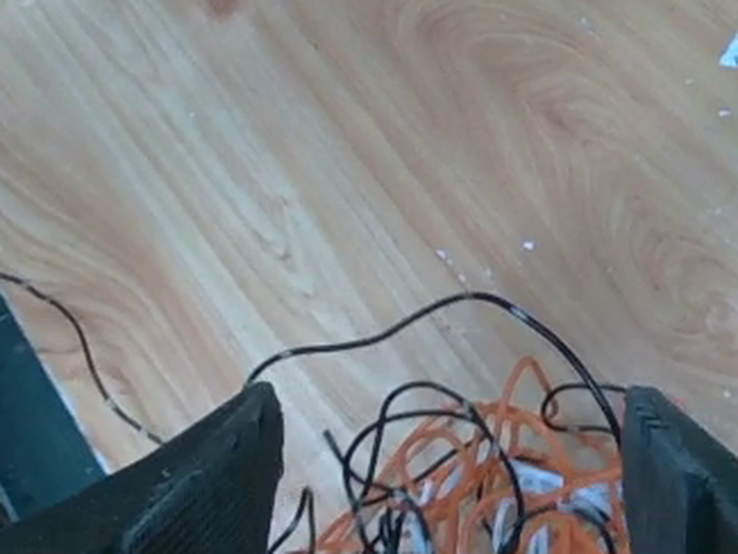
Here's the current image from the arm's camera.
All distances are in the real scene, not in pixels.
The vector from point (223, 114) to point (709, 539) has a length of 0.266 m.
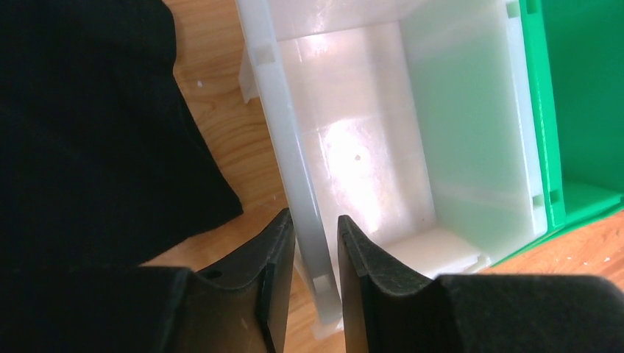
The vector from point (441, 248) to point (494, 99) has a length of 0.095 m.
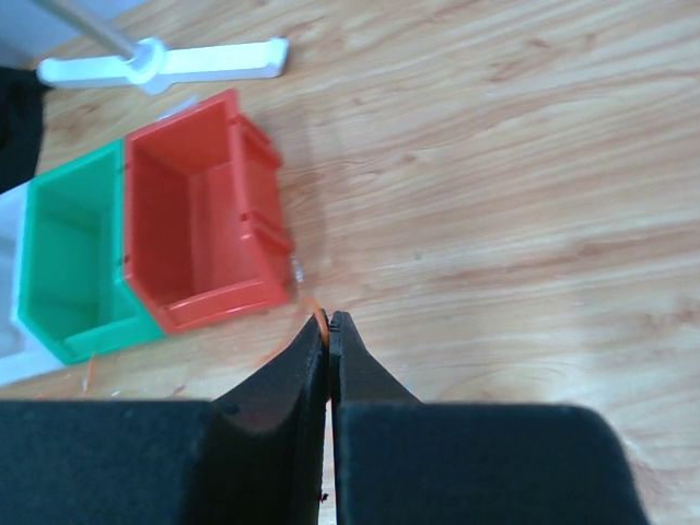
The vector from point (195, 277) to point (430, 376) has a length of 0.241 m.
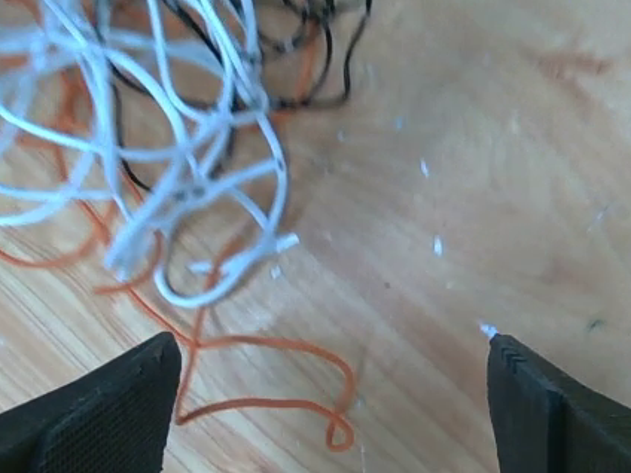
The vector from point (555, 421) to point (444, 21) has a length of 0.115 m.
